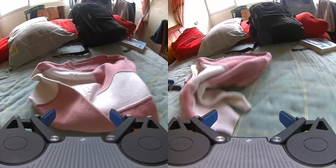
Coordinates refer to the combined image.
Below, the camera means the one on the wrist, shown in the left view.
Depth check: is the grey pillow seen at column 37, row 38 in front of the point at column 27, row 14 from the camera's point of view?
yes
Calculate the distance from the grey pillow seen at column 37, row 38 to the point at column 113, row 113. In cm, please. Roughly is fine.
56 cm
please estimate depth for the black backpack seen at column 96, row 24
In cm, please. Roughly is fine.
48 cm
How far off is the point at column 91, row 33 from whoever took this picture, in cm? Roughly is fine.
50 cm
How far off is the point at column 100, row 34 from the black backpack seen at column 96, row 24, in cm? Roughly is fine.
7 cm
